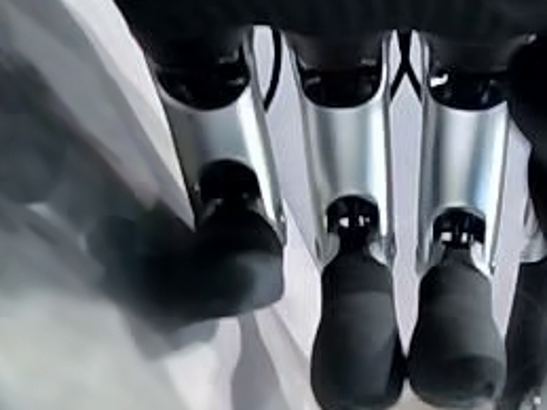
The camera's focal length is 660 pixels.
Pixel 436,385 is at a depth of 12.1 cm.
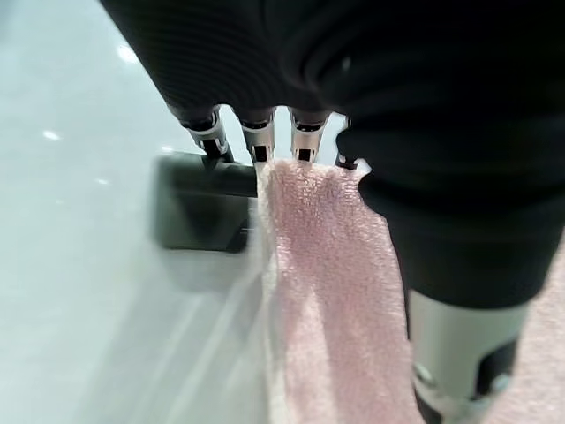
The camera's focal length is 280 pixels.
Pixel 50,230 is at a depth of 18.6 cm.
